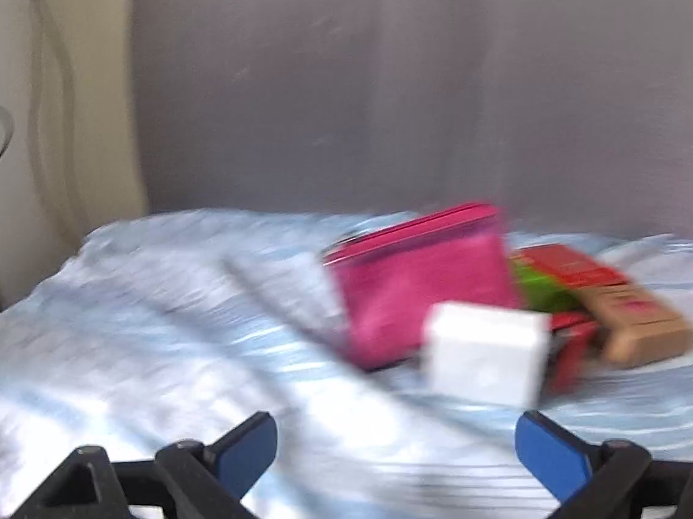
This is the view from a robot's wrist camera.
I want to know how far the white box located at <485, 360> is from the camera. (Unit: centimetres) 20.0 cm
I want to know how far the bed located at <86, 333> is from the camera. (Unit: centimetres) 24.5 cm
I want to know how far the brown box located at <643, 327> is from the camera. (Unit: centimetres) 23.8 cm
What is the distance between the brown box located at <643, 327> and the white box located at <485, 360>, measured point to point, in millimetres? 110 mm
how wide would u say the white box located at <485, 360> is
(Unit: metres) 0.057 m
